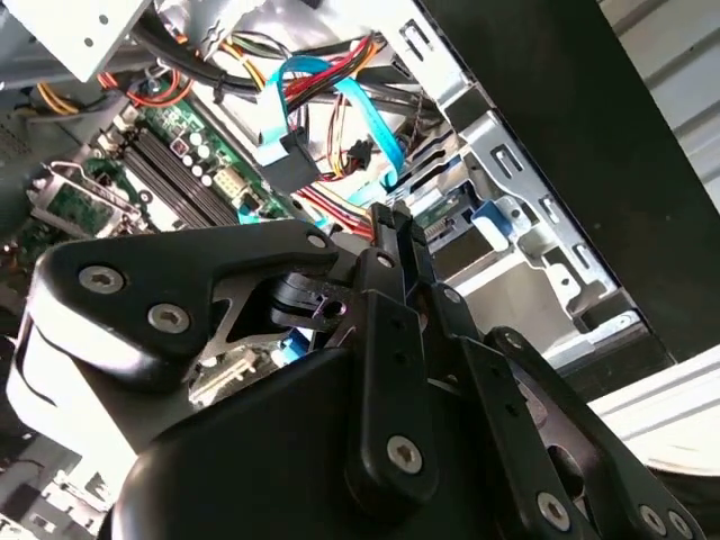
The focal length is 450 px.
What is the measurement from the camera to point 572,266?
170mm

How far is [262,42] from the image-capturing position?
0.886 ft

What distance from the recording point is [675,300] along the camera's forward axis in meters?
0.154

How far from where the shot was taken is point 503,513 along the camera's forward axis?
0.068m

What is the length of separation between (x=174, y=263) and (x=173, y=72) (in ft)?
0.789

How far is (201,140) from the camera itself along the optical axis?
306mm

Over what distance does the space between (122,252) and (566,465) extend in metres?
0.101

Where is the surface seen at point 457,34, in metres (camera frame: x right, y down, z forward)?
(0.028, -0.065, 0.124)

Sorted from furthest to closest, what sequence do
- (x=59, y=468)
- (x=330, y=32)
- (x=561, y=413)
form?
(x=59, y=468), (x=330, y=32), (x=561, y=413)

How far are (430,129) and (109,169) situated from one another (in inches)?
9.36

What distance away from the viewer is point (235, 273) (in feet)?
0.297

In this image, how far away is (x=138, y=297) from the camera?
0.072 metres

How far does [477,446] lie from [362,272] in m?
0.050

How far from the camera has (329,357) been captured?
86 millimetres

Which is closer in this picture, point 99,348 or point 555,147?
point 99,348

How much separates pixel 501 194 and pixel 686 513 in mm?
107

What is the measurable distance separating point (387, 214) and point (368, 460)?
104 millimetres

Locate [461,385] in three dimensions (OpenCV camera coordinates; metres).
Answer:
(0.022, 0.025, 0.094)

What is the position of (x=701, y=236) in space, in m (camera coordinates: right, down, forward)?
(0.111, -0.010, 0.143)

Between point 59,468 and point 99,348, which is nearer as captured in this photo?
point 99,348

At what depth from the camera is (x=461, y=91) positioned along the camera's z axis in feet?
0.450

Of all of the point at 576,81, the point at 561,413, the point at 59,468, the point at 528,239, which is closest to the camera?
the point at 561,413

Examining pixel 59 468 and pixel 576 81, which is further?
pixel 59 468
